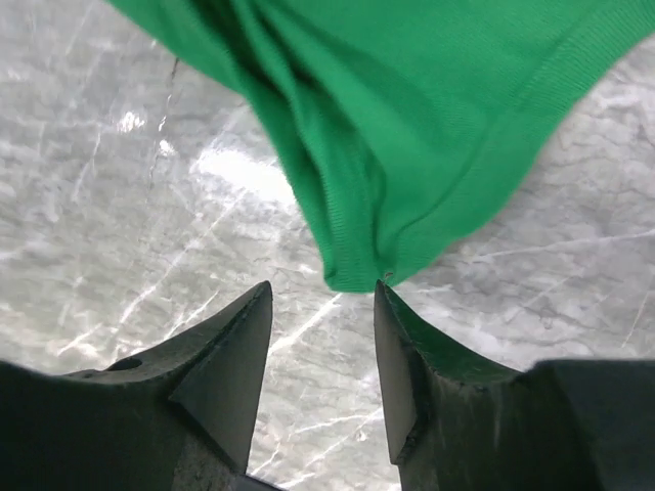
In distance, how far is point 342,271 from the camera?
20.6cm

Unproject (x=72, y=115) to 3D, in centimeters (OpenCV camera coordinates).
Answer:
(-14.4, -7.0, 21.8)

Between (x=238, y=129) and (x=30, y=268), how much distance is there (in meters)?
0.172

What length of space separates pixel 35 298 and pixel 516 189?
30.2 cm

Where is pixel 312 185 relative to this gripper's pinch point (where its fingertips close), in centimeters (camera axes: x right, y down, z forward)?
(-0.6, -4.6, 4.4)

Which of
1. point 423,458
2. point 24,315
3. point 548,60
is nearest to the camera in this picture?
point 423,458

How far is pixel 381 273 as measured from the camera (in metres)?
0.206

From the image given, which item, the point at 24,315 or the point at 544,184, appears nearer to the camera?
the point at 544,184

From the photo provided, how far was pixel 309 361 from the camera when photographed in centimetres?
24.8

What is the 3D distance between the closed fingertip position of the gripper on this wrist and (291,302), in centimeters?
9.1

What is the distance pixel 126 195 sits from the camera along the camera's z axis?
0.229m

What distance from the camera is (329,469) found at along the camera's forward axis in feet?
0.901

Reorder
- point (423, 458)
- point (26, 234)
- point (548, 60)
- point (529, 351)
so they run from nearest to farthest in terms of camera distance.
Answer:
point (423, 458)
point (548, 60)
point (529, 351)
point (26, 234)

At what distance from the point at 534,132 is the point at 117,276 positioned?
24.6 centimetres

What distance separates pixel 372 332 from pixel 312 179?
0.098 m

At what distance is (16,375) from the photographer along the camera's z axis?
0.122 ft

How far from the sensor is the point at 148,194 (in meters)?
0.227

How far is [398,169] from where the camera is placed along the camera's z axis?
185 millimetres

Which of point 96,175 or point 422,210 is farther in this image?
point 96,175

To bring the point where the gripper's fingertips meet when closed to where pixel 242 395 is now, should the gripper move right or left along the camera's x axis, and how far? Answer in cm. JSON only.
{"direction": "left", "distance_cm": 1.9}

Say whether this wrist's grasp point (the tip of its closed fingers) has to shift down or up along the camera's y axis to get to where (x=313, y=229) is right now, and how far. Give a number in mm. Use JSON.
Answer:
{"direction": "up", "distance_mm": 25}

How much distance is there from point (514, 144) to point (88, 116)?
220 mm

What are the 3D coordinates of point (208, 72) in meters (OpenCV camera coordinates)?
(-0.062, -0.084, 0.195)

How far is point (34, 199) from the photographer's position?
239mm

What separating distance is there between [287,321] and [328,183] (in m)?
0.097

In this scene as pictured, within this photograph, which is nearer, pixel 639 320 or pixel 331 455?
pixel 639 320

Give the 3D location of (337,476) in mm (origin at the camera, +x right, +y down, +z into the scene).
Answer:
(1, 161, 276)
